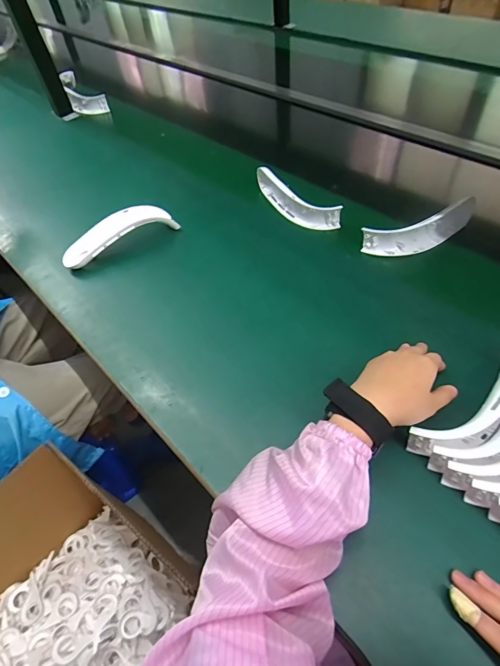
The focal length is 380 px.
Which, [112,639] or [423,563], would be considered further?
[112,639]

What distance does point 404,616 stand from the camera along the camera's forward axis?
1.065ft

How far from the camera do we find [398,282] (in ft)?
1.81

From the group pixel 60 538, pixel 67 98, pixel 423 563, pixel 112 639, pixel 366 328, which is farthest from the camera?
pixel 67 98

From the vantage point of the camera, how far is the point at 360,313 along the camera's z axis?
1.713 feet

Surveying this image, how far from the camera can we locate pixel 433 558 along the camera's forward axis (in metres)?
0.34

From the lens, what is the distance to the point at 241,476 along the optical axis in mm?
360

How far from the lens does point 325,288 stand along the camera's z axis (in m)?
0.56

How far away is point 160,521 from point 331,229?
924 millimetres

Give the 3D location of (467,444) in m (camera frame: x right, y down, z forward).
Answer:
(0.228, 0.117, 0.397)

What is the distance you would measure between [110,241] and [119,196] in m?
0.21

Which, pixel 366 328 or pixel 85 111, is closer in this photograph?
pixel 366 328

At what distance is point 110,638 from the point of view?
0.69 meters

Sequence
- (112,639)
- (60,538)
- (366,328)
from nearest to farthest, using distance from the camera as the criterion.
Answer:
1. (366,328)
2. (112,639)
3. (60,538)

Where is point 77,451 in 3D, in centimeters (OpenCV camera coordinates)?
(-35.3, 24.3, 77.5)

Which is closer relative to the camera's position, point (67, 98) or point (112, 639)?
point (112, 639)

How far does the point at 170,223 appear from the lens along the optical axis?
0.68m

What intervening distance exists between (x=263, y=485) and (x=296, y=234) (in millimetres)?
444

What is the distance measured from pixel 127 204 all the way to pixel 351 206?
44.7cm

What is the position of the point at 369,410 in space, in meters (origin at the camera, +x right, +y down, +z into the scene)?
(0.106, 0.069, 0.338)

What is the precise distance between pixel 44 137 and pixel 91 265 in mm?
621

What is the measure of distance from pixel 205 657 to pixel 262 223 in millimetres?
616

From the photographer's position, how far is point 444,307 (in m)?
0.52
